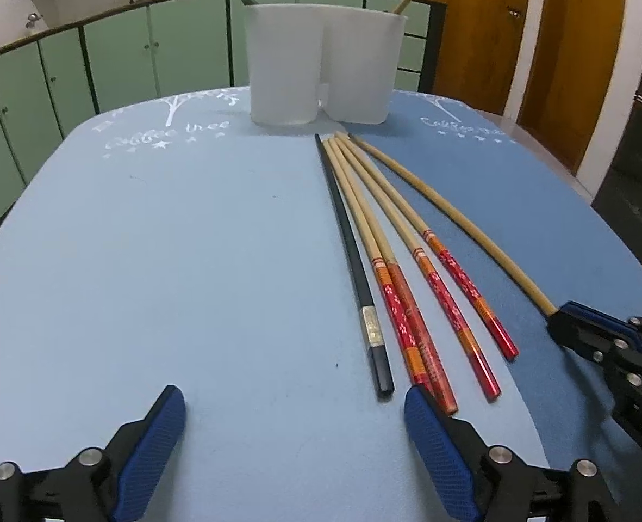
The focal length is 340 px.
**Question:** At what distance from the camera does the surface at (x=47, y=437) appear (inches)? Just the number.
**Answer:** 3.5

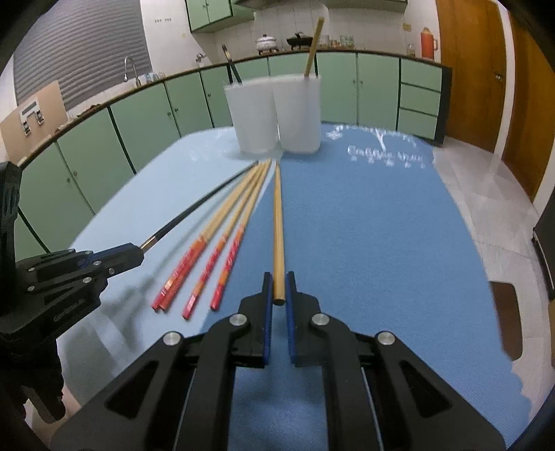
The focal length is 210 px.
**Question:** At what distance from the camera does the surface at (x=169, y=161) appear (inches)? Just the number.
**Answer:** 15.6

